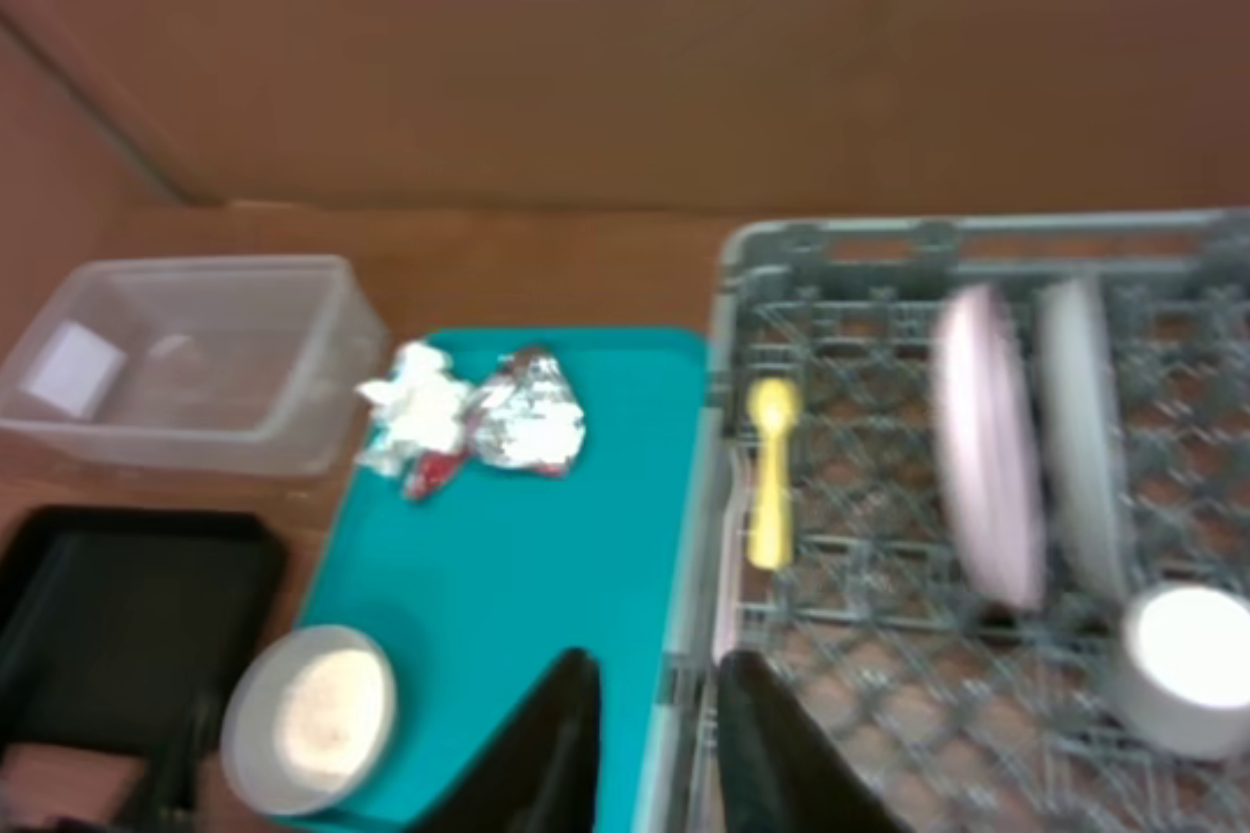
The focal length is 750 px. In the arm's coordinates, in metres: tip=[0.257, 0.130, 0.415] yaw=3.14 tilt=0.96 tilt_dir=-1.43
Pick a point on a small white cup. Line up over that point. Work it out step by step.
Small white cup: at (1204, 662)
Going straight down, the gripper lands at: (795, 811)
Offset right in the image ≈ 0.197 m
Offset up in the image ≈ 0.056 m
Image right, in the arm's axes = (cos(yaw), sin(yaw)) = (cos(3.14), sin(3.14)) = (-1.000, 0.002)
Image up, in the arm's axes = (-sin(yaw), cos(yaw)) = (-0.002, -1.000)
Move = offset right × image right + offset up × image up = 0.197 × (-1.000, 0.002) + 0.056 × (-0.002, -1.000) = (-0.197, -0.056) m
Target = tip + move = (0.257, 0.130) + (-0.197, -0.056) = (0.060, 0.074) m
Length of the move = √((-0.197)² + (-0.056)²) = 0.205 m
Lined up to begin with (within 0.02 m)? 0.205 ≥ 0.02, so no
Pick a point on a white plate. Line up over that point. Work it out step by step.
White plate: at (1086, 461)
Going straight down, the gripper lands at: (795, 811)
Offset right in the image ≈ 0.152 m
Offset up in the image ≈ 0.137 m
Image right, in the arm's axes = (cos(yaw), sin(yaw)) = (cos(3.14), sin(3.14)) = (-1.000, 0.002)
Image up, in the arm's axes = (-sin(yaw), cos(yaw)) = (-0.002, -1.000)
Move = offset right × image right + offset up × image up = 0.152 × (-1.000, 0.002) + 0.137 × (-0.002, -1.000) = (-0.152, -0.137) m
Target = tip + move = (0.257, 0.130) + (-0.152, -0.137) = (0.105, -0.007) m
Length of the move = √((-0.152)² + (-0.137)²) = 0.205 m
Lined up to begin with (within 0.02 m)? 0.205 ≥ 0.02, so no
